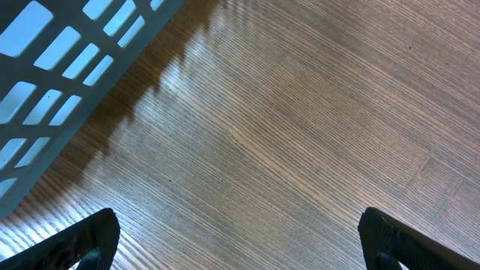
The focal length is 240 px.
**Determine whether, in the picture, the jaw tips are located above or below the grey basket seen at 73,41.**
below

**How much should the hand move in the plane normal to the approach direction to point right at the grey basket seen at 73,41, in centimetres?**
left 9.5 cm, then up 6.0 cm

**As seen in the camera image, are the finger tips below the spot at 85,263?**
no

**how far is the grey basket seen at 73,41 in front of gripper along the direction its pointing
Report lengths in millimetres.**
77 mm

